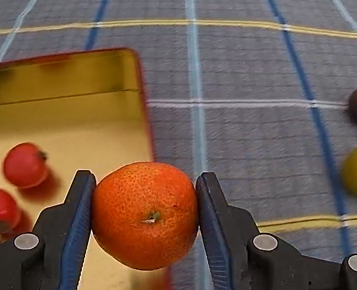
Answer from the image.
(1) How far is the spot at pixel <123, 223> from me, looking through this camera?
Solution: approx. 100 millimetres
(2) I want to know how far the spot at pixel <315, 281> is from the camera.
Solution: approx. 72 millimetres
(3) Checking: how far is the orange seen at <146, 216> from my camera right now?
Solution: approx. 101 millimetres
(4) Estimate the real-world distance between the spot at pixel <123, 223> and the orange seen at <146, 216>.
Solution: approx. 8 millimetres
(5) What is the true 3D distance from the spot at pixel <204, 81> to the spot at pixel <202, 166>?
Solution: approx. 86 millimetres
